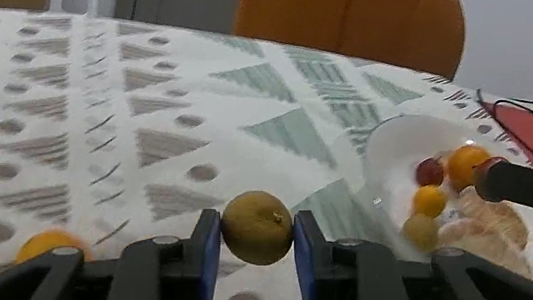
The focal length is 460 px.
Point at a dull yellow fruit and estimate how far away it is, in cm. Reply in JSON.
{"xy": [255, 217], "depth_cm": 13.7}
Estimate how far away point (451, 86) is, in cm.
55.8
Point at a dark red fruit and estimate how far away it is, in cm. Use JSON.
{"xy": [430, 172], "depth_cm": 34.8}
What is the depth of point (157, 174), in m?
0.280
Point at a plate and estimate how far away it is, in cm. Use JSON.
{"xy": [403, 141], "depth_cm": 35.9}
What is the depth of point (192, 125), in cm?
32.5
